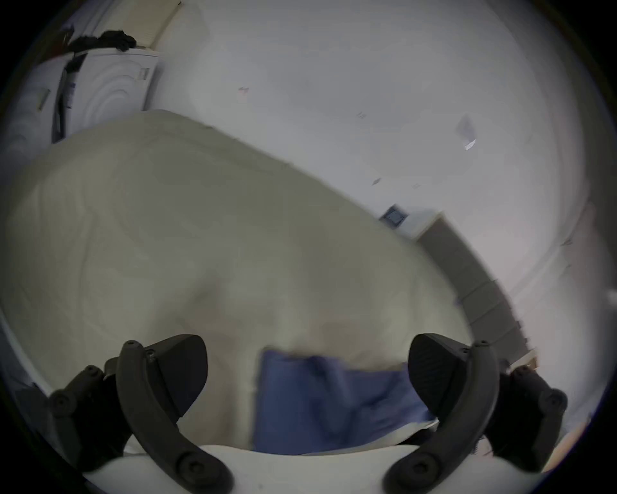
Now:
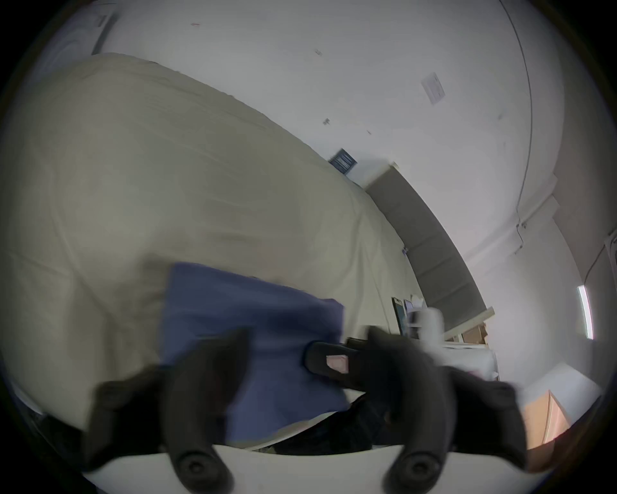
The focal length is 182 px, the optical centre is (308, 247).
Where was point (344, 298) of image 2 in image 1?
hidden
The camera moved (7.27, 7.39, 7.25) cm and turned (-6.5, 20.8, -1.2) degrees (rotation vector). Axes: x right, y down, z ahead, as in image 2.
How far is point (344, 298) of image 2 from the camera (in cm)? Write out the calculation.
Same point in image 1: hidden, so can't triangulate
Depth by eye ≈ 38.4 cm
